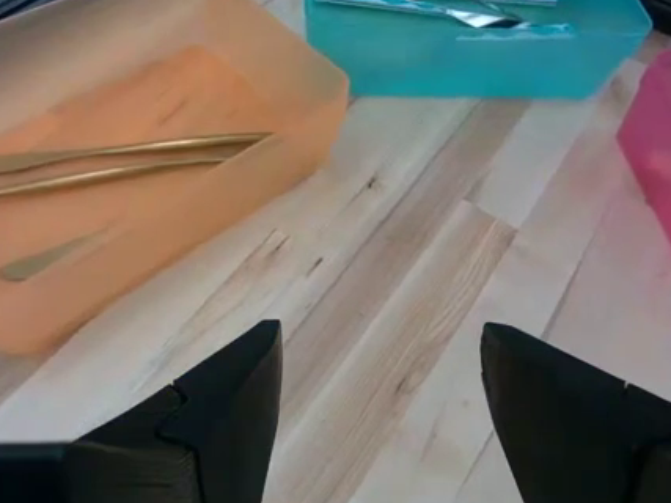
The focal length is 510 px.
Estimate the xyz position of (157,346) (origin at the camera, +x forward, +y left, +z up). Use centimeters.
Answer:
(28.1, 9.9, -5.3)

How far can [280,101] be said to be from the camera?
37.5cm

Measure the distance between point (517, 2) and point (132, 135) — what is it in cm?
35.9

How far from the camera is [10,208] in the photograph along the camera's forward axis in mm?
319

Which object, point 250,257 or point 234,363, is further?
point 250,257

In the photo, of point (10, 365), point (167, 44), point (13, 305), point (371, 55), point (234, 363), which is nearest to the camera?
point (234, 363)

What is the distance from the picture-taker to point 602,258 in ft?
1.090

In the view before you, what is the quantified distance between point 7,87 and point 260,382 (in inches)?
14.49

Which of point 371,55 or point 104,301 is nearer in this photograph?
point 104,301

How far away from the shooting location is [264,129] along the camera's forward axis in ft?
1.208

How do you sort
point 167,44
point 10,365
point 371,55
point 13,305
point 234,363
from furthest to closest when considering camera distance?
1. point 167,44
2. point 371,55
3. point 10,365
4. point 13,305
5. point 234,363

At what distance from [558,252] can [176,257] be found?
24.4 centimetres

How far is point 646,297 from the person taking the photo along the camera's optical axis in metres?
0.319

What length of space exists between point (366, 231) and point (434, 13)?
240 millimetres

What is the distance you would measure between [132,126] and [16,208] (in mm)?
94

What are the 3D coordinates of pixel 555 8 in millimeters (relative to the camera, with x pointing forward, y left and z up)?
(463, -201, 222)

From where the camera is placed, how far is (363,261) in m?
0.319

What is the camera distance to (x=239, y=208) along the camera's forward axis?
0.319 m

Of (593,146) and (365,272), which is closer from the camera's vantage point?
(365,272)

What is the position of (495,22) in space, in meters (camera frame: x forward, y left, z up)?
(0.447, -0.141, 0.202)

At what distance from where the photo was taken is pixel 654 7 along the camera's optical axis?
457 mm

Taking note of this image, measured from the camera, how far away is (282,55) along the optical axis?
34.5cm

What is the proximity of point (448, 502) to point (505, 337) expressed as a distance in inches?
7.52
